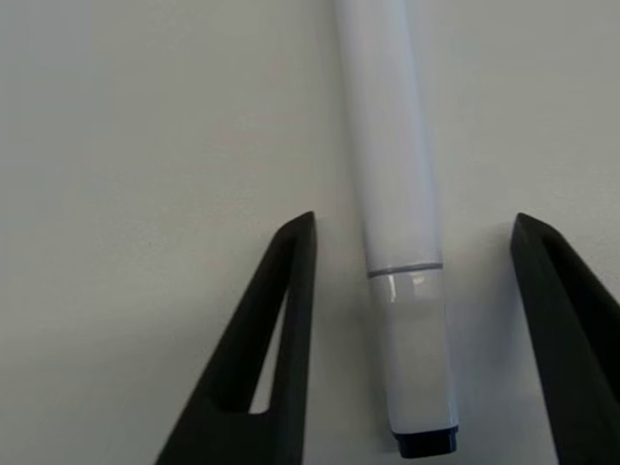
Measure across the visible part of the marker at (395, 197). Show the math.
Actual size ≈ 1.6 cm
Edge pixels: (360, 202), (433, 193)
Size in the image = √((433 − 360)² + (202 − 193)²) = 74 px
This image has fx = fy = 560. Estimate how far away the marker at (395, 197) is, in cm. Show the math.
Distance from the camera = focal length × actual size ÷ size in the image = 560 × 1.6 ÷ 74 = 12.1 cm
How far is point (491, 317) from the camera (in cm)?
13.2
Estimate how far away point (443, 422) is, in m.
0.12
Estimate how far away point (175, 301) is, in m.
0.13
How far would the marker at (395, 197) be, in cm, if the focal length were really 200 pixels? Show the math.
Distance from the camera = focal length × actual size ÷ size in the image = 200 × 1.6 ÷ 74 = 4.3 cm
